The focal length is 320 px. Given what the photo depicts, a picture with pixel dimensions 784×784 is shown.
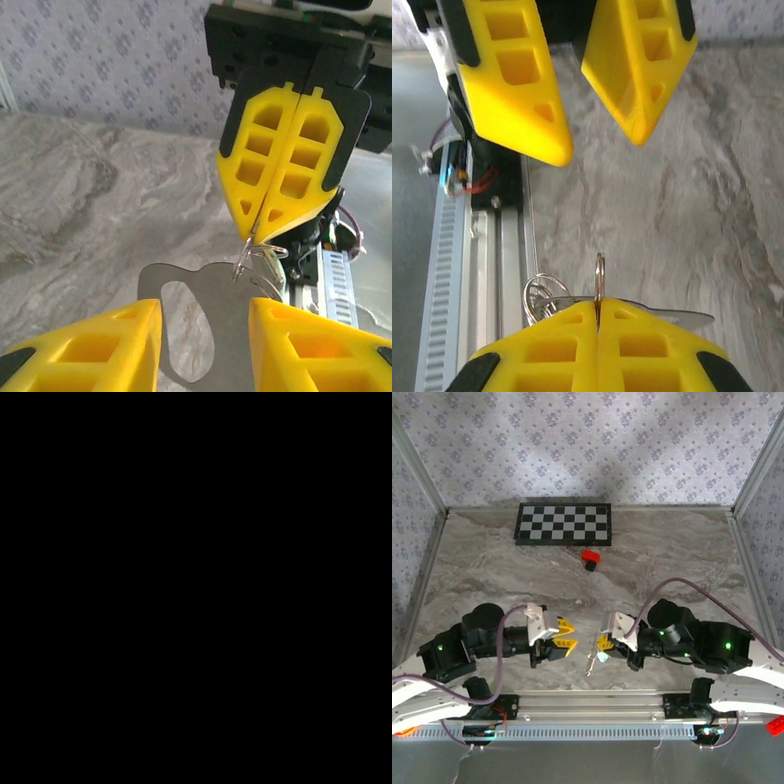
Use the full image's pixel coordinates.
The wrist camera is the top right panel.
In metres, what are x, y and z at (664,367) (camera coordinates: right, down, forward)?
(0.014, 0.032, 0.059)

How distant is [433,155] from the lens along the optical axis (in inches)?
19.34

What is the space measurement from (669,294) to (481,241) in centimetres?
24.7

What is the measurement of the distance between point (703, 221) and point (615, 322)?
0.400 metres

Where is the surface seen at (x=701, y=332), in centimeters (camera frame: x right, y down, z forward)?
(13.1, 15.6, 36.2)

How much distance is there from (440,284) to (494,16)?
366 millimetres

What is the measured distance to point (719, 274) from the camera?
40.0 cm

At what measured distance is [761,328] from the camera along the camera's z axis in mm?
365

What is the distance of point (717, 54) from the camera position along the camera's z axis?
2.230ft

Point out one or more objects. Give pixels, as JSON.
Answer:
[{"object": "keyring", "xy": [600, 276]}]

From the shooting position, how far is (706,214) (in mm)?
450

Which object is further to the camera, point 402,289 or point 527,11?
point 402,289

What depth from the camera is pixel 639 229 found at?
0.433m

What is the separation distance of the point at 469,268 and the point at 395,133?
278 mm

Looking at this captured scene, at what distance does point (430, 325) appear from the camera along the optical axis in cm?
35.8

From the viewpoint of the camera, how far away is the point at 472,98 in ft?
0.304

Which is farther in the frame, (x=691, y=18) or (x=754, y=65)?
(x=754, y=65)

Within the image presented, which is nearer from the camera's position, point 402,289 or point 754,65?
point 402,289
